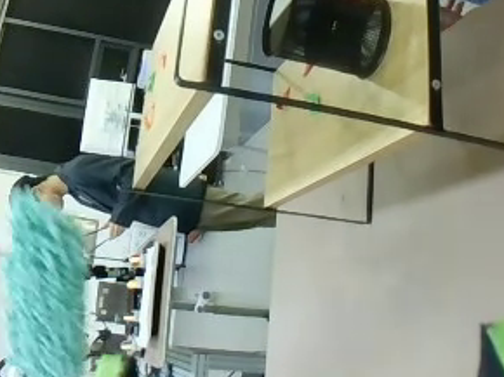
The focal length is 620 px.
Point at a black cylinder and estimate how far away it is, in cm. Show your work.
Location: (322, 25)
Edges: (268, 12), (386, 41)
Span in the image = sqrt((386 - 268)^2 + (41 - 12)^2) = 122 px
Real span ≈ 11.6 cm
Depth = focal length * real span / span in the image = 620 * 11.6 / 122 = 59.0 cm
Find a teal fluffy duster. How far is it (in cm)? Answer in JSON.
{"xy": [44, 266], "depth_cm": 63.1}
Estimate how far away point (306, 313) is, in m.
1.054
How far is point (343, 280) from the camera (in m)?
0.942
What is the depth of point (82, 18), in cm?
581.4
